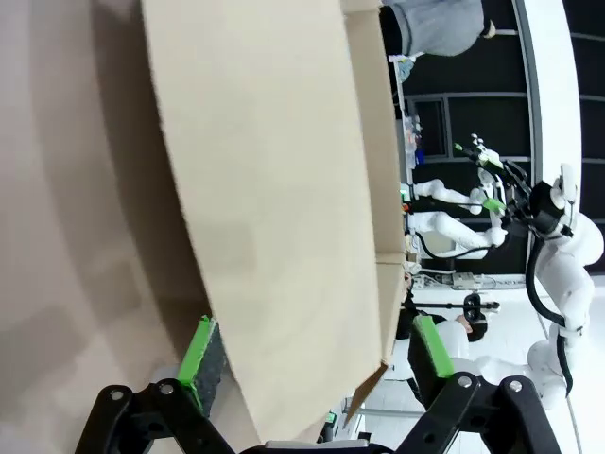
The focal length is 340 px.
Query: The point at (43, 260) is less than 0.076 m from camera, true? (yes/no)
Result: No.
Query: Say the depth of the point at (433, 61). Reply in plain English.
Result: Roughly 3.902 m.
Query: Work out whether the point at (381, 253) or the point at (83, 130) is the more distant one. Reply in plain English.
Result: The point at (381, 253) lies farther out.
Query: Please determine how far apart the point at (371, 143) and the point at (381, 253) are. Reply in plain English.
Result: It comes to 0.163 m.
